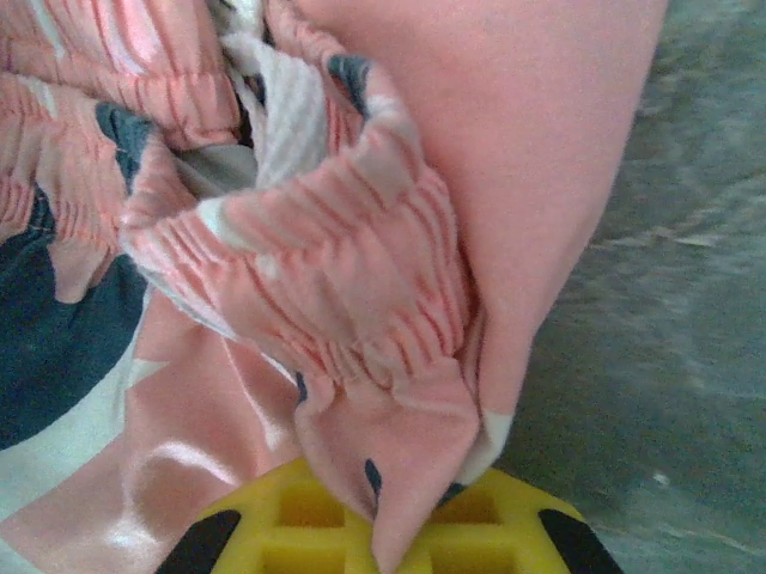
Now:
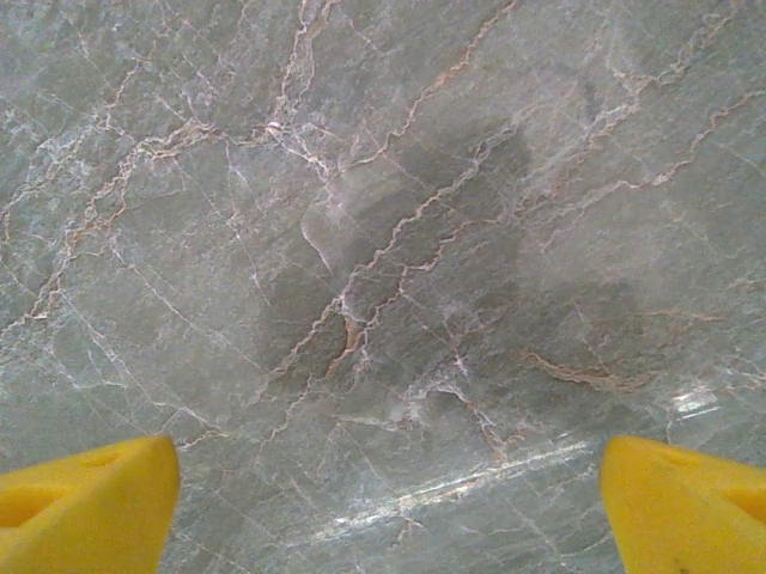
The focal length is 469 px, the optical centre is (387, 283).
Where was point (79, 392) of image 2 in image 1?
[699, 397]
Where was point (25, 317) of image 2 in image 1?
[656, 234]
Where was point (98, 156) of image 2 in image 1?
out of view
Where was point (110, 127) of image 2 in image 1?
out of view
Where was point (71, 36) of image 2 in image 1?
out of view
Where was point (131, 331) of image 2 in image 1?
out of view
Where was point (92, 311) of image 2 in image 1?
out of view
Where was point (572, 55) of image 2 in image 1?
out of view
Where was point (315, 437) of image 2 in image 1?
out of view
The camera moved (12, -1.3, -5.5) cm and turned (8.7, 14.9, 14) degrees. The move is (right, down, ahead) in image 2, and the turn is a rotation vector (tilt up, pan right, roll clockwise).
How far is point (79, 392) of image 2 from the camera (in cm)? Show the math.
In image 1: (699, 397)
Lens distortion: small
Without the rotation = (699, 397) rotated by (-8.7, -14.9, -14) degrees = (578, 396)
Shift in x = 578 − 79 = 499 px
Pixels from centre = 578 − 387 = 191 px
Depth = (focal length × move right − pixels from centre × move ahead) / shift = (469 × 12 − 191 × (-5.5)) / 499 = (5628 − (-1050.5)) / 499 = 6678.5 / 499 = 13.4 cm
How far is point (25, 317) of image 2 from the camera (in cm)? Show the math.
In image 1: (656, 234)
Lens distortion: small
Without the rotation = (656, 234) rotated by (-8.7, -14.9, -14) degrees = (502, 264)
Shift in x = 502 − 25 = 477 px
Pixels from centre = 502 − 387 = 115 px
Depth = (focal length × move right − pixels from centre × move ahead) / shift = (469 × 12 − 115 × (-5.5)) / 477 = (5628 − (-632.5)) / 477 = 6260.5 / 477 = 13.1 cm
